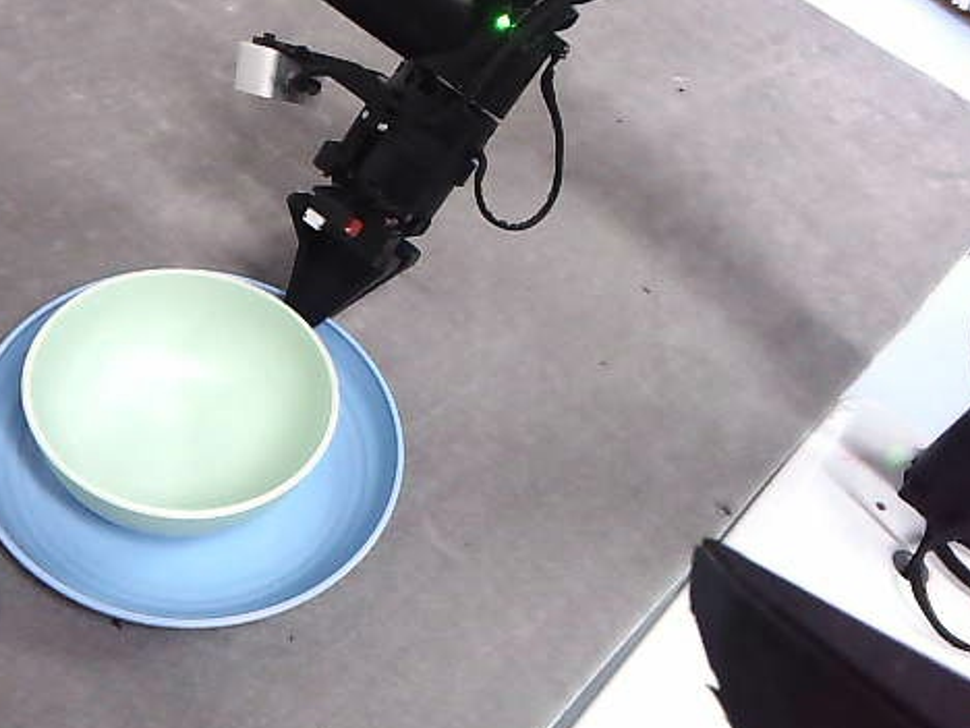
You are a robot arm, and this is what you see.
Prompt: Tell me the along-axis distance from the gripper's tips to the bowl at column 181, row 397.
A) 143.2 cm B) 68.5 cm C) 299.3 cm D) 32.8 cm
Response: D)

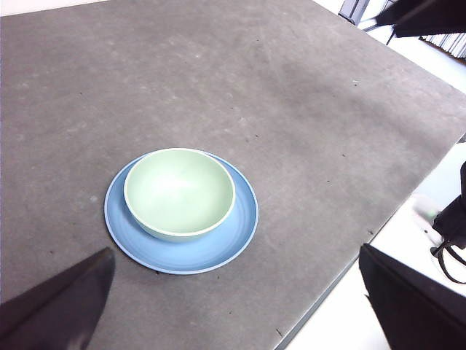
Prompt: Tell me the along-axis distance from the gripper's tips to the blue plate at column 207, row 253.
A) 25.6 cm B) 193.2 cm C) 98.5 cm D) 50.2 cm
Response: A)

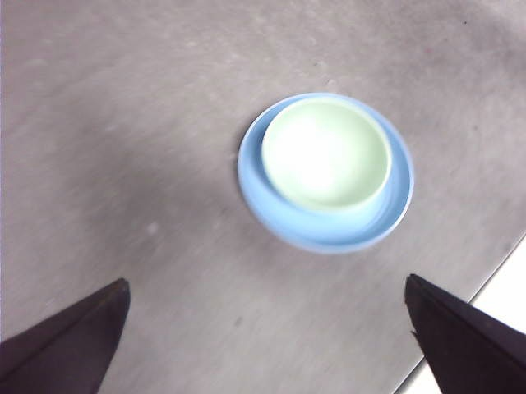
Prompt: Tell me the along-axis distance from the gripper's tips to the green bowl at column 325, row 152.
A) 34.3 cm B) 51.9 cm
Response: A)

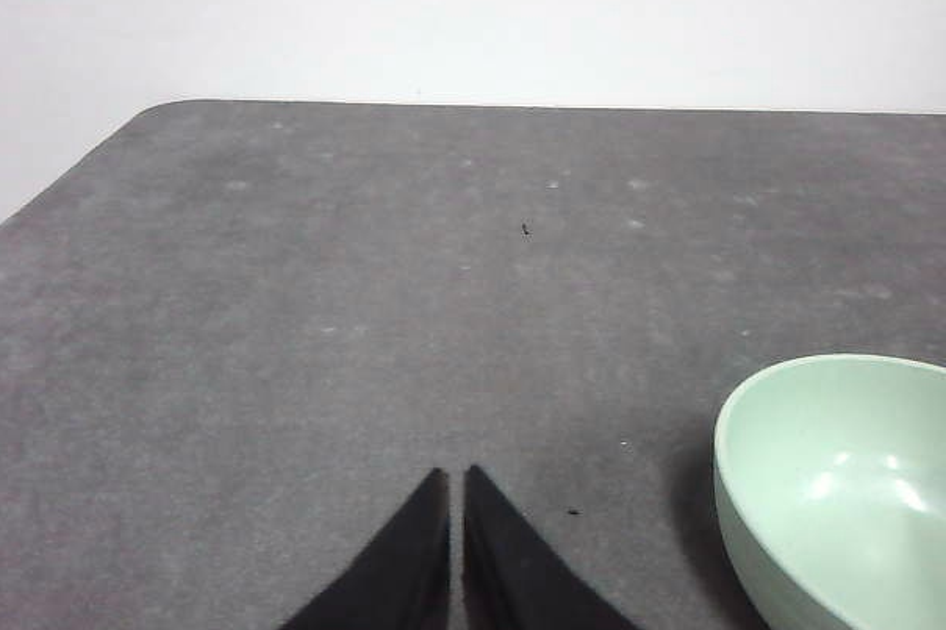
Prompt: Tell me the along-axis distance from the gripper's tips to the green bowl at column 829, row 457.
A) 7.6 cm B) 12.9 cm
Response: B)

